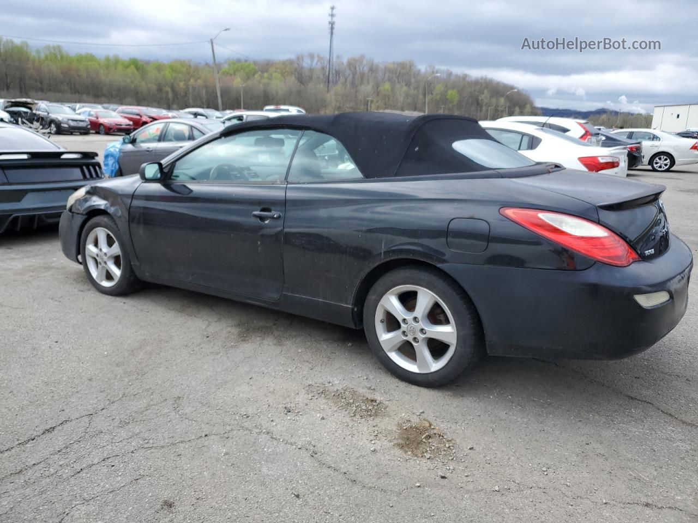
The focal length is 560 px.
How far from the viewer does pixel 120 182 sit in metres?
4.72

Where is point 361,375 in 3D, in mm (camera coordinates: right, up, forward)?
(78, -693, 3406)

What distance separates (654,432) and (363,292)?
170cm

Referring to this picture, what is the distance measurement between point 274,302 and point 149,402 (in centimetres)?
104

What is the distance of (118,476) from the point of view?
242 cm

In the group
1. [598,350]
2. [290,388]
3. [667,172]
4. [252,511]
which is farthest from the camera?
[667,172]

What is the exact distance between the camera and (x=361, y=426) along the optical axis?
2838mm

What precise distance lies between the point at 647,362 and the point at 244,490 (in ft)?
8.78

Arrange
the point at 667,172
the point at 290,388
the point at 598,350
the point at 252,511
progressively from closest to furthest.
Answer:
the point at 252,511, the point at 598,350, the point at 290,388, the point at 667,172

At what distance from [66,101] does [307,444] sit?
88671mm

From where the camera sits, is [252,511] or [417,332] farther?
[417,332]

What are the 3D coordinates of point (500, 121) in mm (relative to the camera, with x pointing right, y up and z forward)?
(2672, 2470, 9836)

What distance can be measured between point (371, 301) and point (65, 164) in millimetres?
5376

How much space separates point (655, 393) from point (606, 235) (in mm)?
1107

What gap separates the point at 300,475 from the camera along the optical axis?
244 cm

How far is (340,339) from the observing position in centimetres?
395

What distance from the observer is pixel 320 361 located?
3.59 meters

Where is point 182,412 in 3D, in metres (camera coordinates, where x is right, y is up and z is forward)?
(-0.88, -0.80, 2.95)

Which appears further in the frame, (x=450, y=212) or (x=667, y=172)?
(x=667, y=172)

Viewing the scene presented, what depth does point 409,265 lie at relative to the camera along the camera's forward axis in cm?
317

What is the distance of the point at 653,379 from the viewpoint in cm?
335

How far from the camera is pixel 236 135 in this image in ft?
13.6
